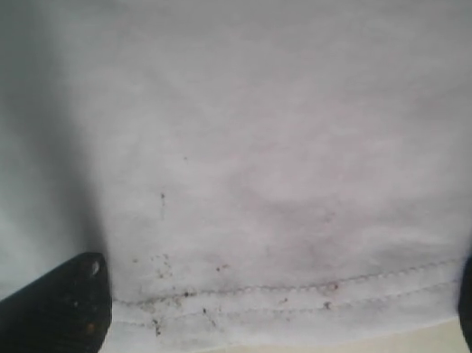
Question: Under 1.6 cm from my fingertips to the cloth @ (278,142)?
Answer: no

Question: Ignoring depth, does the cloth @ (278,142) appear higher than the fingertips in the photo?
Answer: yes

